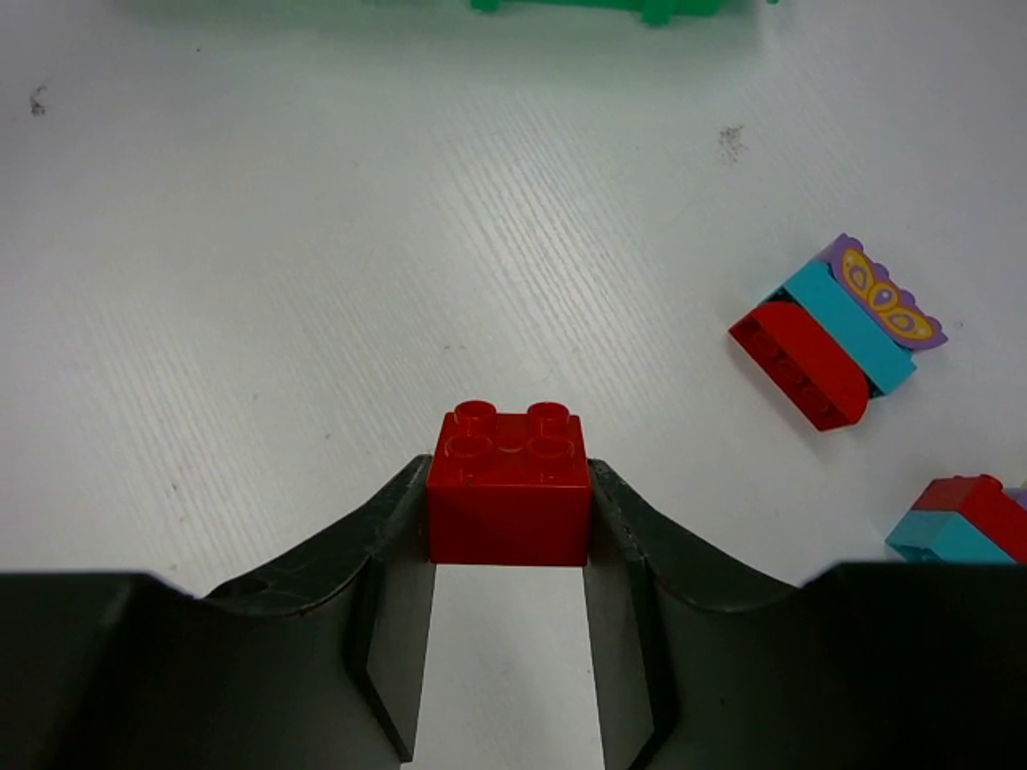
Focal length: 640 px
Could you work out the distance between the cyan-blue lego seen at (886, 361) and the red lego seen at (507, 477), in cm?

Approximately 21.4cm.

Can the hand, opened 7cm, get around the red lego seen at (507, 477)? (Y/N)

Y.

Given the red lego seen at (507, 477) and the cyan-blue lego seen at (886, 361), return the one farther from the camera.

The cyan-blue lego is farther.

